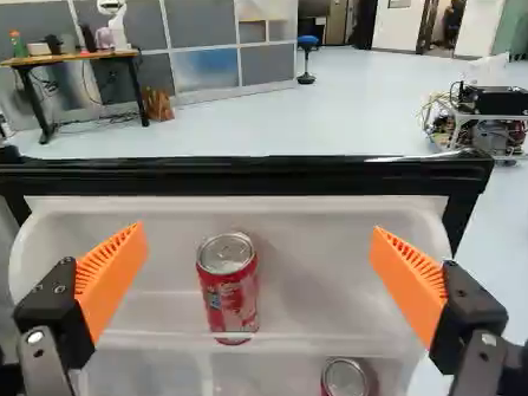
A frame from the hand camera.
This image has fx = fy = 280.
need width of the can located at 228,260
Use cm.
4.9 centimeters, roughly.

The can located at 228,260 length, in cm?
Best guess, 9.1 centimeters.

